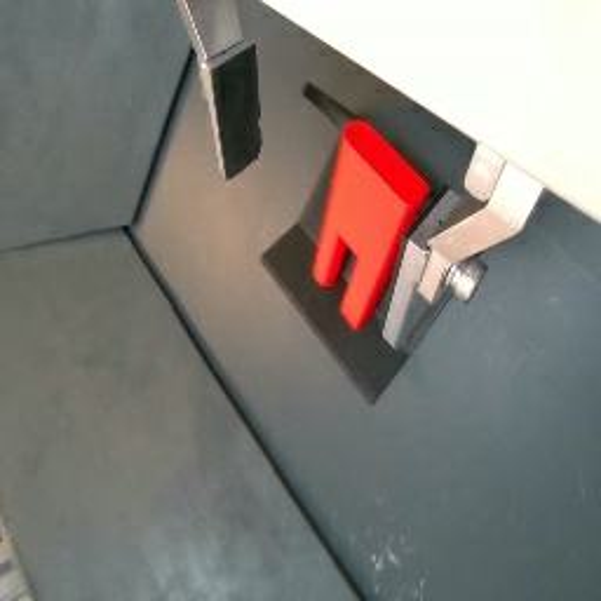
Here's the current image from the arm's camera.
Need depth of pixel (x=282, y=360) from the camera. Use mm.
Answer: Roughly 332 millimeters.
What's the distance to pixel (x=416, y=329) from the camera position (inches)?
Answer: It's roughly 10.3 inches from the lens.
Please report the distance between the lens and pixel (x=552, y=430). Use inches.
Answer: Around 9.1 inches.
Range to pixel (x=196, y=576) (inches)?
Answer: Depth: 12.2 inches.
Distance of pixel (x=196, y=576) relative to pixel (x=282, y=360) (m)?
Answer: Around 0.156 meters.
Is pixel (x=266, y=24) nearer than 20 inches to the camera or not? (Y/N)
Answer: Y
